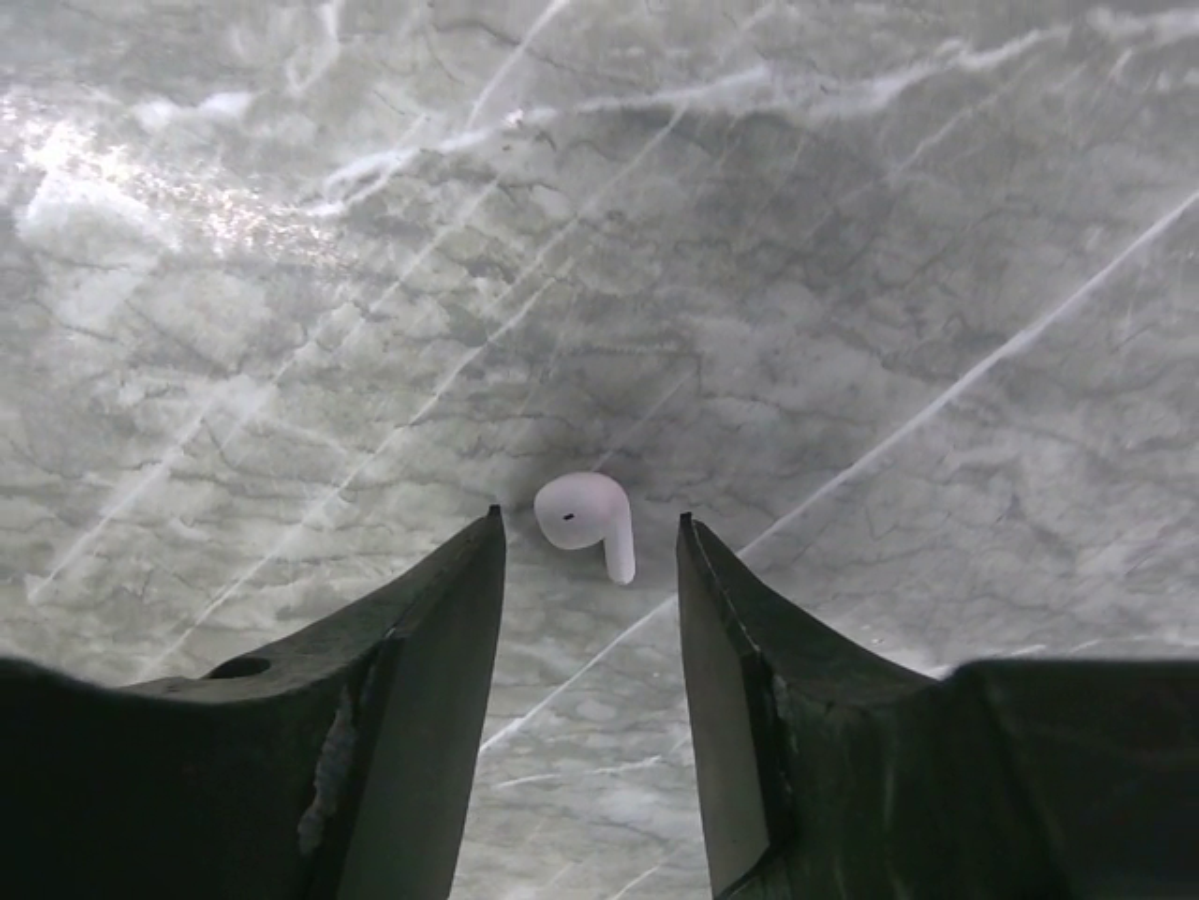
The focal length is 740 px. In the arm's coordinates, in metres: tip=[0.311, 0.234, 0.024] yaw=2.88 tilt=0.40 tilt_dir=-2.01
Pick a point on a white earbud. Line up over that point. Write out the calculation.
White earbud: pixel (581, 510)
Where the gripper would land: (585, 516)
Offset right in the image ≈ -0.001 m
Offset up in the image ≈ 0.002 m
Image right, in the arm's axes = (cos(yaw), sin(yaw)) = (cos(2.88), sin(2.88)) = (-0.966, 0.259)
Image up, in the arm's axes = (-sin(yaw), cos(yaw)) = (-0.259, -0.966)
Move = offset right × image right + offset up × image up = -0.001 × (-0.966, 0.259) + 0.002 × (-0.259, -0.966) = (0.000, -0.002) m
Goal = tip + move = (0.311, 0.234) + (0.000, -0.002) = (0.311, 0.232) m
Length of the move = √(0.000² + (-0.002)²) = 0.002 m
Lined up already (within 0.02 m)? 0.002 < 0.02, so yes
